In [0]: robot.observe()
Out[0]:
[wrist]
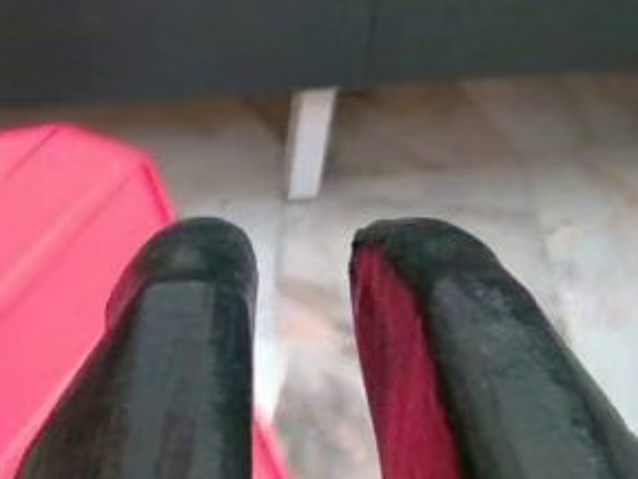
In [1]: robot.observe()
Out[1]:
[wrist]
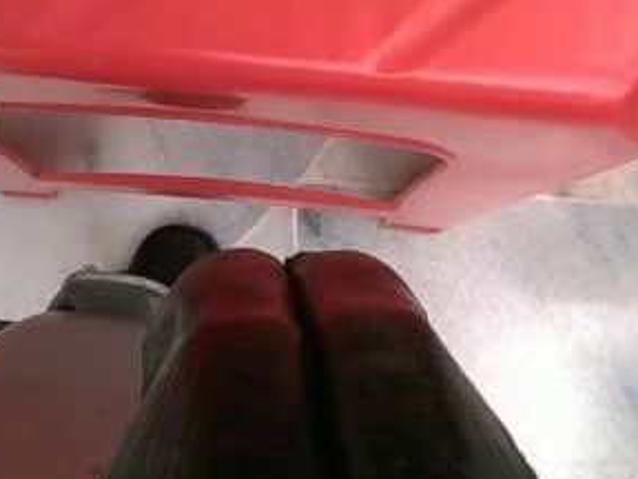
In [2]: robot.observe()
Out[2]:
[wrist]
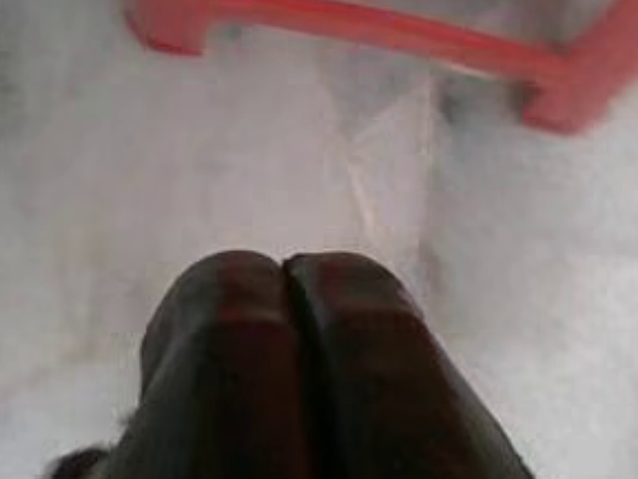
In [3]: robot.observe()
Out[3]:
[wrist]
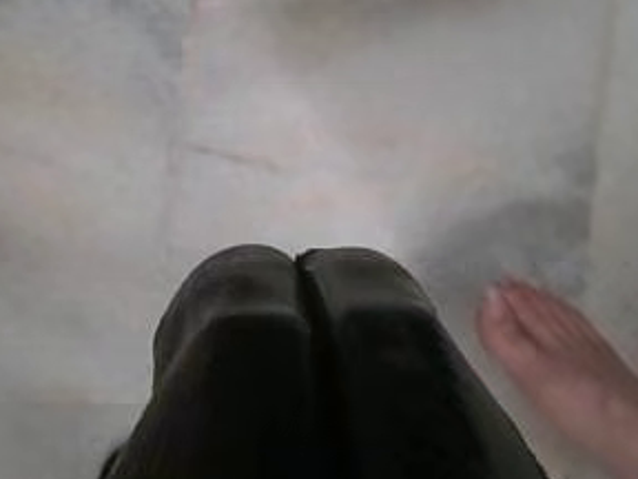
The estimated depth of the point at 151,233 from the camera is 65 centimeters.
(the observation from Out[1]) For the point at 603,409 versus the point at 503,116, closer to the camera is the point at 503,116.
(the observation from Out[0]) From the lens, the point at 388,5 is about 83 centimeters away.
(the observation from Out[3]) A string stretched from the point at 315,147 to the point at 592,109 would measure 22 centimeters.
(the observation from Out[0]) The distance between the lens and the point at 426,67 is 89 centimeters.
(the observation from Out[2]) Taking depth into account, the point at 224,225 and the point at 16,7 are 22 centimeters apart.
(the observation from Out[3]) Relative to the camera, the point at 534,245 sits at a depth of 69 centimeters.
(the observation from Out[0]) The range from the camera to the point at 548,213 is 110 centimeters.
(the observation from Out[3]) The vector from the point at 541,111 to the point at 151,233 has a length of 31 centimeters.
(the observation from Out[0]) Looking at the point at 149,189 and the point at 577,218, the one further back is the point at 577,218.
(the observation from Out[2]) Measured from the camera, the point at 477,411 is 7 centimeters away.
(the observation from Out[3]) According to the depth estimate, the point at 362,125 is 67 centimeters from the camera.
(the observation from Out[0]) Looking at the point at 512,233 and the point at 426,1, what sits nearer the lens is the point at 426,1.
